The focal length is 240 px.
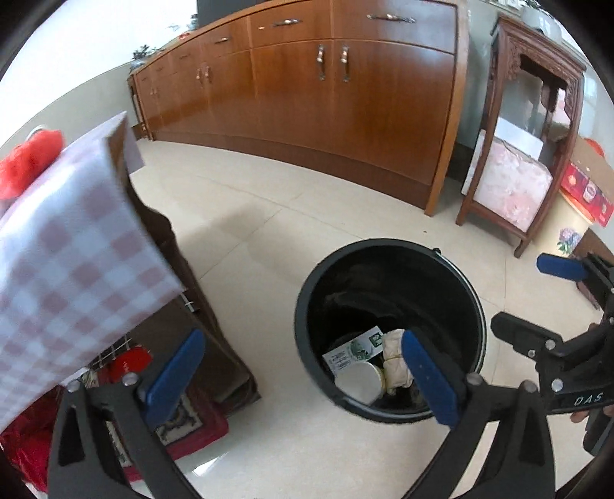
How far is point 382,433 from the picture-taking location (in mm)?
334

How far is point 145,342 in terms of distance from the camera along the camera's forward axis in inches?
7.40

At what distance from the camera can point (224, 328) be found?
0.501 metres

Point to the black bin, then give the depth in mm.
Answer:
(387,245), 312 mm

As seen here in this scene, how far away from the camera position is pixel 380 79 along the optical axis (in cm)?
51.5

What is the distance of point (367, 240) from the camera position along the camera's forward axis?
0.317 m

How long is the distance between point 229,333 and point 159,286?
0.401m

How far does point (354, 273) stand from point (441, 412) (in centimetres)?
28.8

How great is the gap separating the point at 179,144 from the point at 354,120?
4.528 ft

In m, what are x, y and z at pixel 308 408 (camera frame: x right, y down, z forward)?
(0.015, 0.277, 0.381)

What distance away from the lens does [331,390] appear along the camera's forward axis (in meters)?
0.195

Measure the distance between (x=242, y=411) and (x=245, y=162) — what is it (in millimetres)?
1048

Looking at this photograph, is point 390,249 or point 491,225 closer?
point 390,249

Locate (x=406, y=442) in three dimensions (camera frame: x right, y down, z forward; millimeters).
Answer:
(203, 344, 312)

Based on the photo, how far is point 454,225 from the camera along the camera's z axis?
2.281ft

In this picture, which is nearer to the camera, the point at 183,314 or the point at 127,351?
the point at 183,314

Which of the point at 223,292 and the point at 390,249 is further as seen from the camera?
the point at 223,292

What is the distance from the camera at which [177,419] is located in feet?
0.922
